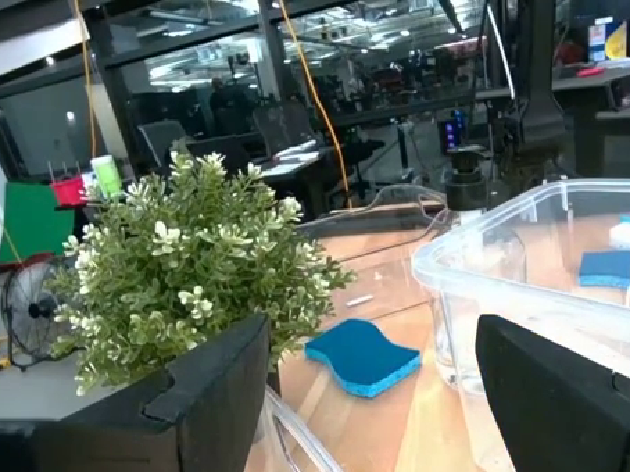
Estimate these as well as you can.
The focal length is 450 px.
The distance from the fingertips to the blue sponge seen at column 369, row 363 is 31.0 centimetres.
